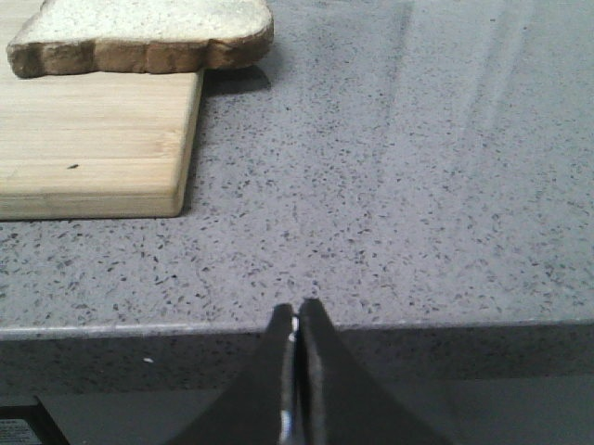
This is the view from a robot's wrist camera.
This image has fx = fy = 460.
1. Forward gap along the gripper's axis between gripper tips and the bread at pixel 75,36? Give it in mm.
The bread at pixel 75,36: 160mm.
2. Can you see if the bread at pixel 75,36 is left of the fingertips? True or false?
true
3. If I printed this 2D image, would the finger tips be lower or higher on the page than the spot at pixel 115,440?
In the 2D image, the finger tips appear higher than the spot at pixel 115,440.
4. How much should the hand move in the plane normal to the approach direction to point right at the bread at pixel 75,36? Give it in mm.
You'd move 119mm left and 72mm up.
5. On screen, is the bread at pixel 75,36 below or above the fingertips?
The bread at pixel 75,36 appears above the fingertips in the photo.
